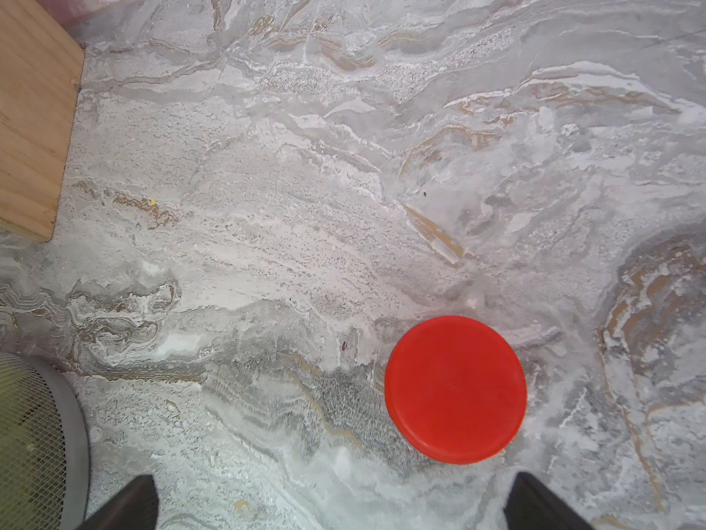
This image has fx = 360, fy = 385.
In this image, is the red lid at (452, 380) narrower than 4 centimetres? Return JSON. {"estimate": false}
